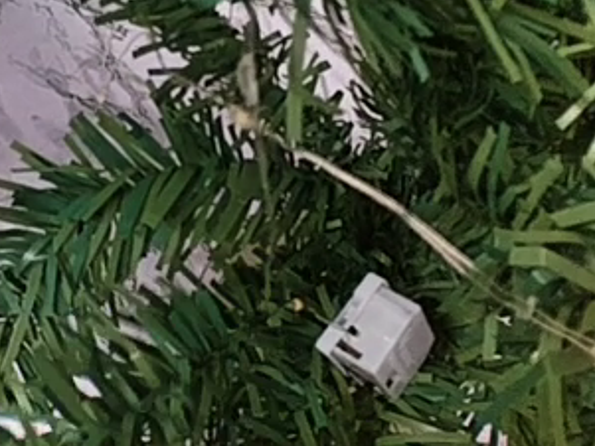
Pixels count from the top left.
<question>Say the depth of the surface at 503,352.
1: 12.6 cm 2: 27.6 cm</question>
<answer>1: 12.6 cm</answer>
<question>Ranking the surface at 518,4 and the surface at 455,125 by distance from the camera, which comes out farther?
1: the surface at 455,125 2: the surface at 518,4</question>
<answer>1: the surface at 455,125</answer>
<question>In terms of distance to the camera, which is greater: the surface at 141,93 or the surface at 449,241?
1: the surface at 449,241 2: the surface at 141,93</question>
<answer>2: the surface at 141,93</answer>
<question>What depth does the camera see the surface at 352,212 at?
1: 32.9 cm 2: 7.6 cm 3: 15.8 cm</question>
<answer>3: 15.8 cm</answer>
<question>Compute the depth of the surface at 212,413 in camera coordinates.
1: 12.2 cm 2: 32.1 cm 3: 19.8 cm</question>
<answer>1: 12.2 cm</answer>
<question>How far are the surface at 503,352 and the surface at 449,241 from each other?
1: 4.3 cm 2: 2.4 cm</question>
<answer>2: 2.4 cm</answer>
